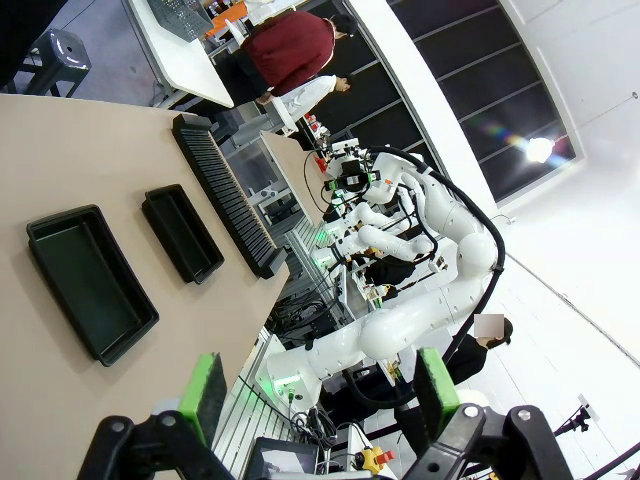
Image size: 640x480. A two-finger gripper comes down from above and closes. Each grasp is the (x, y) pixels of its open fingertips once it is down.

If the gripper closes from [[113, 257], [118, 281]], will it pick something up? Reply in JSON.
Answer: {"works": false, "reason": "too_narrow"}

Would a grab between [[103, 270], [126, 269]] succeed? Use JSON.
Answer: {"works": true}

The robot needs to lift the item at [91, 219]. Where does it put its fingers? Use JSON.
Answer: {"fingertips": [[36, 299], [66, 286]]}

